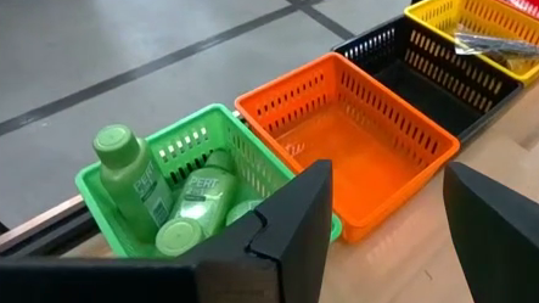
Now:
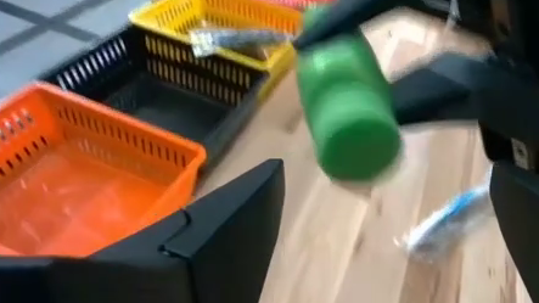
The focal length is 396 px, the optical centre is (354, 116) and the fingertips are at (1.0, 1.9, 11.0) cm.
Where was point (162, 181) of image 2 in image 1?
[408, 160]
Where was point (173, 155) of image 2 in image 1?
[426, 140]
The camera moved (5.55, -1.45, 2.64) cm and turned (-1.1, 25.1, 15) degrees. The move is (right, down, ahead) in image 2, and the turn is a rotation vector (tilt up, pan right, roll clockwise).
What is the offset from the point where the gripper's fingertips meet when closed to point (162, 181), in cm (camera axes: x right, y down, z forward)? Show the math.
Same point in image 1: (408, 160)
Lens distortion: small
Corrected for the turn = (408, 160) rotated by (1.1, -25.1, -15) degrees = (242, 161)
Shift in x = 242 - 162 = 80 px
Pixels from centre = 242 - 354 = -112 px
Depth = (focal length * move right - pixels from centre * move ahead) / shift = (396 * 5.55 - (-112) * 2.64) / 80 = (2197.8 - (-295.68)) / 80 = 2493.48 / 80 = 31.2 cm
Right of the camera = (x - centre x) * depth / focal length = (162 - 354) * 31.2 / 396 = -15.1 cm
Down from the camera = (y - centre y) * depth / focal length = (181 - 116) * 31.2 / 396 = 5.1 cm
From the fingertips = (right, down, depth) - fingertips = (-15.1, 5.1, 31.2) - (1.0, 1.9, 11.0) = (-16.1, 3.2, 20.2) cm
Between the fingers? no
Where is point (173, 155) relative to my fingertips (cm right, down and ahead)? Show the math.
Same point in image 1: (426, 140)
Lens distortion: small
Corrected for the turn = (426, 140) rotated by (1.1, -25.1, -15) degrees = (254, 136)
Shift in x = 254 - 173 = 81 px
Pixels from centre = 254 - 354 = -100 px
Depth = (focal length * move right - pixels from centre * move ahead) / shift = (396 * 5.55 - (-100) * 2.64) / 81 = (2197.8 - (-264)) / 81 = 2461.8 / 81 = 30.4 cm
Right of the camera = (x - centre x) * depth / focal length = (173 - 354) * 30.4 / 396 = -13.9 cm
Down from the camera = (y - centre y) * depth / focal length = (155 - 116) * 30.4 / 396 = 3.0 cm
From the fingertips = (right, down, depth) - fingertips = (-13.9, 3.0, 30.4) - (1.0, 1.9, 11.0) = (-14.9, 1.1, 19.4) cm
Between the fingers? no
